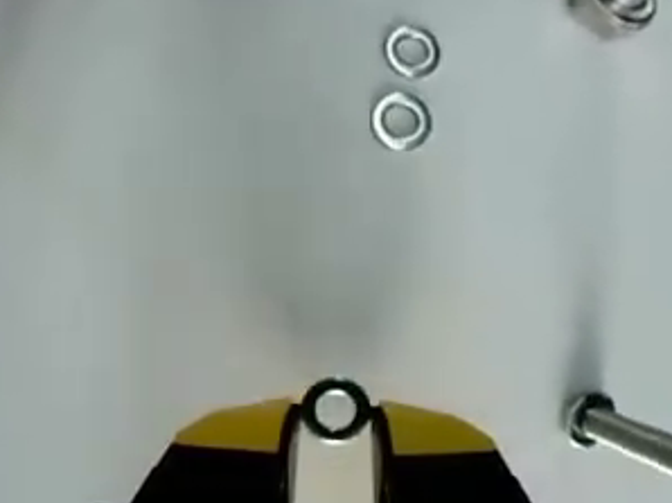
<question>Check whether the small metal washer at 400,143 measures more than 4.2 cm from side to side. (yes/no)</question>
<answer>no</answer>
<question>How much distance separates the camera from the small metal washer at 400,143?</question>
<answer>approx. 14.3 cm</answer>
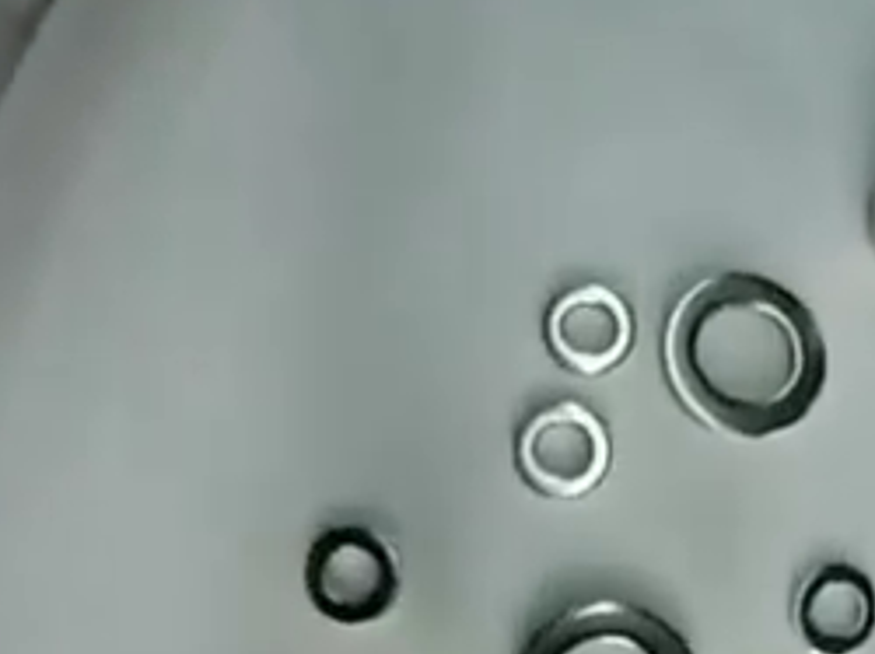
<question>Check whether the small washer at 561,484 measures more than 0.7 cm from side to side. (yes/no)</question>
<answer>yes</answer>
<question>How much distance separates the camera from the small washer at 561,484?</question>
<answer>approx. 14.1 cm</answer>
